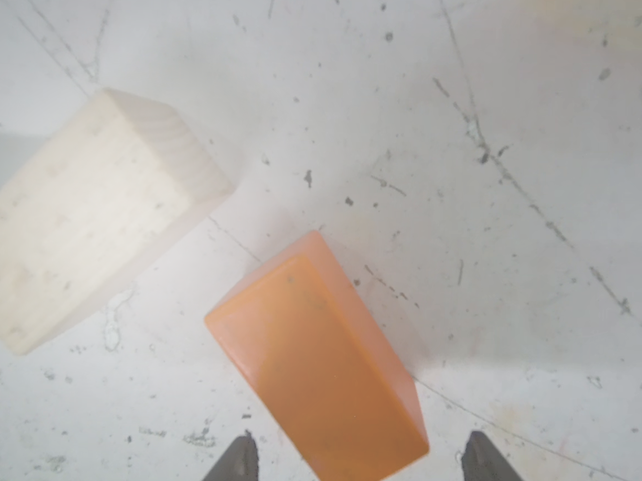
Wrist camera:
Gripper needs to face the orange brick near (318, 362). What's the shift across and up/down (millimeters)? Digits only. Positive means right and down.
[-10, -24]
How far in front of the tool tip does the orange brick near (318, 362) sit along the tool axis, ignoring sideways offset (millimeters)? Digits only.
6
